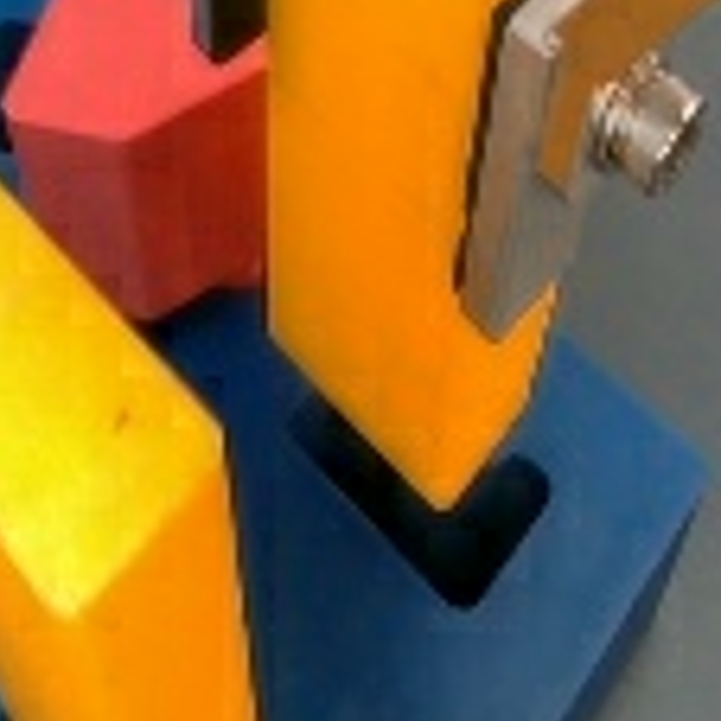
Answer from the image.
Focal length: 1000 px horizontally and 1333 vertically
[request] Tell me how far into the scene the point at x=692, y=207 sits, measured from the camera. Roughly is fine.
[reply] ~0.32 m
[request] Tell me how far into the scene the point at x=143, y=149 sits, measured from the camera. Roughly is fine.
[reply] ~0.19 m
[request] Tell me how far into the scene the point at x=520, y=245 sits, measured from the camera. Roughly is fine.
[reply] ~0.13 m
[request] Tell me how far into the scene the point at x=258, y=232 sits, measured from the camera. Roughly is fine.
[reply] ~0.22 m
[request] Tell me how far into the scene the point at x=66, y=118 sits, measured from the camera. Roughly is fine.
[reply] ~0.19 m
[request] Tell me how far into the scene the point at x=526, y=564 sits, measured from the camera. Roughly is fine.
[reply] ~0.20 m
